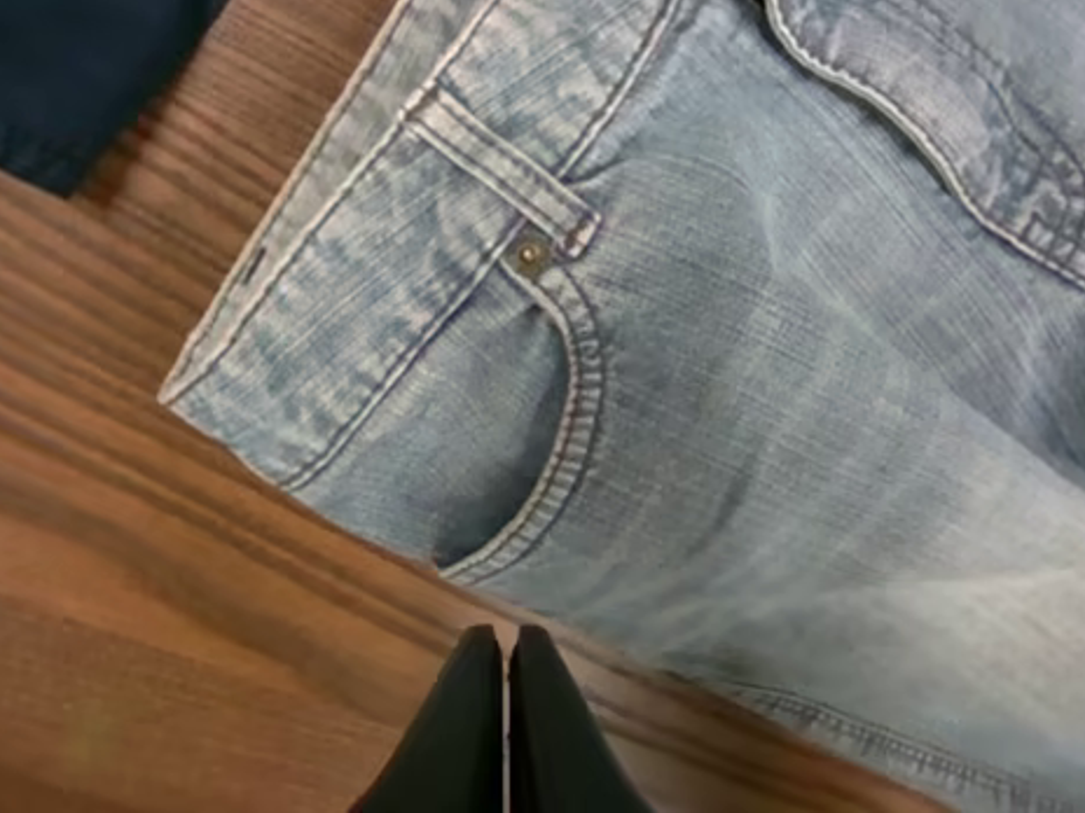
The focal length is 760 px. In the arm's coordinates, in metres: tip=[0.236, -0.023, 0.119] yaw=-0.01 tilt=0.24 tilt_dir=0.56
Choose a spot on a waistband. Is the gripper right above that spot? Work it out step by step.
Waistband: at (499, 68)
Where the gripper would land: (431, 406)
Offset right in the picture ≈ 0.017 m
Offset up in the picture ≈ 0.077 m
Picture right, in the arm's axes = (cos(yaw), sin(yaw)) = (cos(-0.01), sin(-0.01)) = (1.000, -0.010)
Picture up, in the arm's axes = (-sin(yaw), cos(yaw)) = (0.010, 1.000)
Move = offset right · picture right + offset up · picture up = 0.017 · (1.000, -0.010) + 0.077 · (0.010, 1.000) = (0.018, 0.077) m
Goal = tip + move = (0.236, -0.023) + (0.018, 0.077) = (0.254, 0.054) m
Distance to move = √(0.018² + 0.077²) = 0.079 m
Lined up (within 0.02 m)? 0.079 ≥ 0.02, so no
